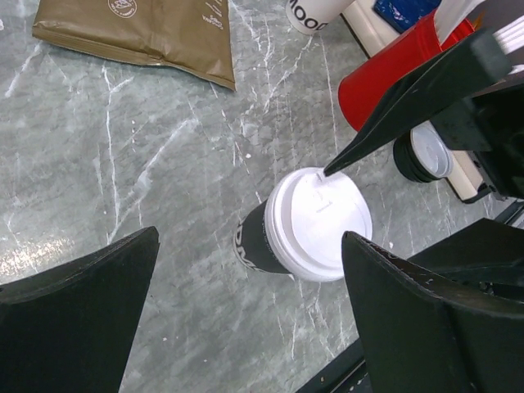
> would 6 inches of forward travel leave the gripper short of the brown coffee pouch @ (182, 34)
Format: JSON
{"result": true}
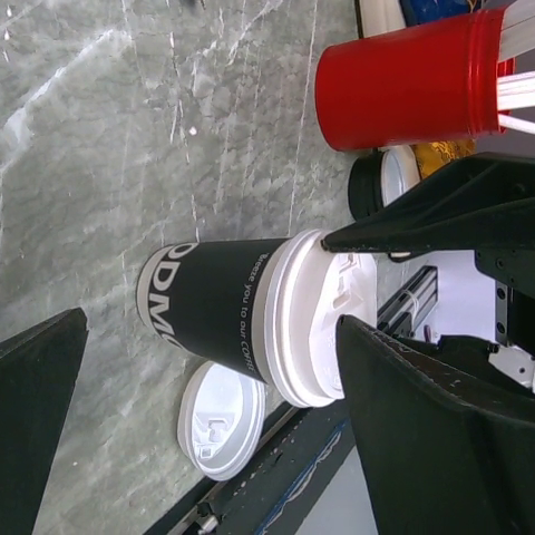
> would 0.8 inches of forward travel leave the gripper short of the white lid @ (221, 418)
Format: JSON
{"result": true}
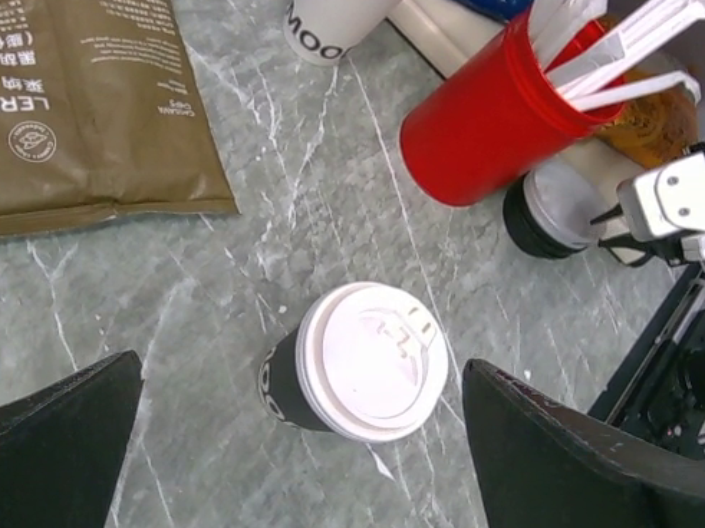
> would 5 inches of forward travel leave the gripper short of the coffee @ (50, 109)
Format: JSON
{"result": true}
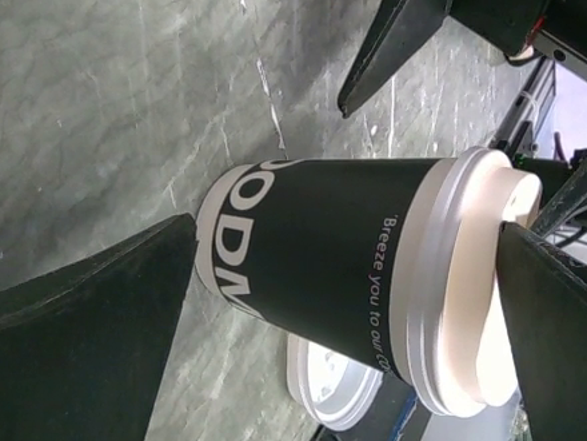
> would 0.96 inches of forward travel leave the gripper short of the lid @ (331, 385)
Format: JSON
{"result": false}
